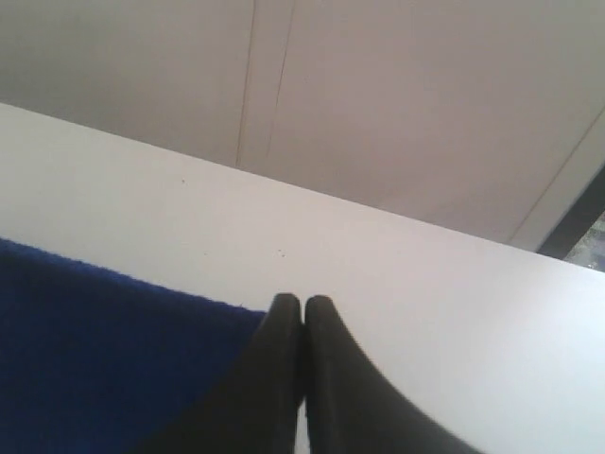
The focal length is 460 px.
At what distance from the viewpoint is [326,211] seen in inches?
17.48

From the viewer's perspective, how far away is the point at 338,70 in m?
0.75

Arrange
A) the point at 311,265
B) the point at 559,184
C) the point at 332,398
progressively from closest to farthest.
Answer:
the point at 332,398
the point at 311,265
the point at 559,184

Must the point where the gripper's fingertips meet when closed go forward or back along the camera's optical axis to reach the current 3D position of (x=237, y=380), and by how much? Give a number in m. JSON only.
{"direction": "back", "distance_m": 0.043}

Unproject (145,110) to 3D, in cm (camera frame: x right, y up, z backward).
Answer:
(-28.9, 18.0, -86.9)

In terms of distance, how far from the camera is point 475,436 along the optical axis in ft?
1.01

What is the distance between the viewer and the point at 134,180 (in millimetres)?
427

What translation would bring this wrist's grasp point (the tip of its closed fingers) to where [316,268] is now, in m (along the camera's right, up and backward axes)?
(0.013, -0.019, -0.268)

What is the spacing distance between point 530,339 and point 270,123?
57.7 centimetres

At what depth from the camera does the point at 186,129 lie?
878mm

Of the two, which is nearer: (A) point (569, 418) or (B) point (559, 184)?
(A) point (569, 418)

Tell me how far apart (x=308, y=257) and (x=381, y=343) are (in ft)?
0.31

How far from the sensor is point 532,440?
12.28 inches

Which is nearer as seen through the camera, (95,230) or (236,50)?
(95,230)

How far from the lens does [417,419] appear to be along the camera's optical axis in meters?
0.07

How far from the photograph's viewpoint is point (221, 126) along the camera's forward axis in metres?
0.86

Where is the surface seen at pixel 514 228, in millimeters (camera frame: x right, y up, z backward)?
(401, -40, -881)

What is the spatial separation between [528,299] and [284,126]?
0.53m

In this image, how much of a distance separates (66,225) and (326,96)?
0.51 metres

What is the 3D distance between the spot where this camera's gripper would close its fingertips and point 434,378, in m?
0.25

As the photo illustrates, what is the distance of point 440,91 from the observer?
0.74 metres

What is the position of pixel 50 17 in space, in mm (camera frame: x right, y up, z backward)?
(-419, 317, -788)

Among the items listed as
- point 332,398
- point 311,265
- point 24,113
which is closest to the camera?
point 332,398

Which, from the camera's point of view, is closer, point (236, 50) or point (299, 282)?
point (299, 282)

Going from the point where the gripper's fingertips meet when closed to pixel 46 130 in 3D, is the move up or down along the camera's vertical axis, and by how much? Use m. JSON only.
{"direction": "up", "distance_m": 0.107}

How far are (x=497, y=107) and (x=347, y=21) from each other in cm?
27.1

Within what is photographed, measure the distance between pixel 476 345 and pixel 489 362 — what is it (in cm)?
1.5
